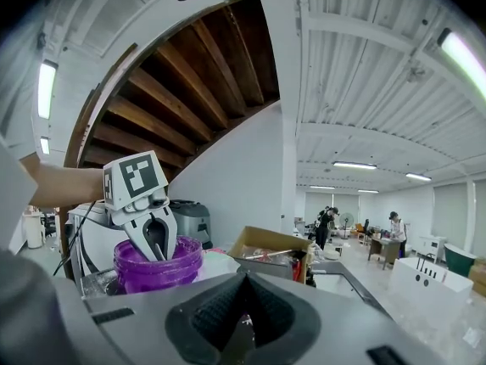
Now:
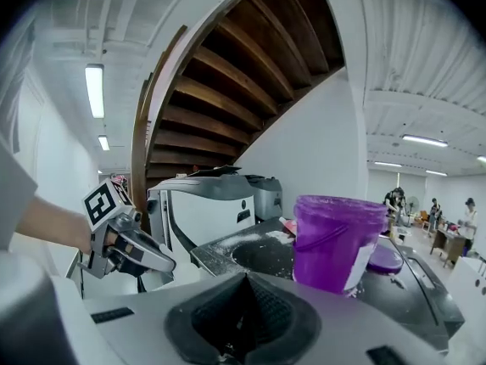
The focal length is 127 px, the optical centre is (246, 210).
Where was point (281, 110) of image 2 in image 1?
[214, 138]
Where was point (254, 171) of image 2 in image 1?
[184, 195]
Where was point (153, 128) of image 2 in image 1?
[84, 145]
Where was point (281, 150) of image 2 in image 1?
[211, 176]
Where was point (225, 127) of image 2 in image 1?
[157, 150]
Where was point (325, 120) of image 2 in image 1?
[253, 149]
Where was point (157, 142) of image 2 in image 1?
[86, 159]
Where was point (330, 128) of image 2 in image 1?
[257, 157]
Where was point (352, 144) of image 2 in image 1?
[276, 172]
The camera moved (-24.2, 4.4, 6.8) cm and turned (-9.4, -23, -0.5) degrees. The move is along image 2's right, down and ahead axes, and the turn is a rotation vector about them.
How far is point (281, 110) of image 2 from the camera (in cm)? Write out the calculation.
In image 1: (214, 138)
Lens distortion: too large to triangulate
Depth ≈ 134.6 cm
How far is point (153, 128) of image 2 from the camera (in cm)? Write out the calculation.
In image 1: (84, 145)
Lens distortion: too large to triangulate
Depth ≈ 88.2 cm
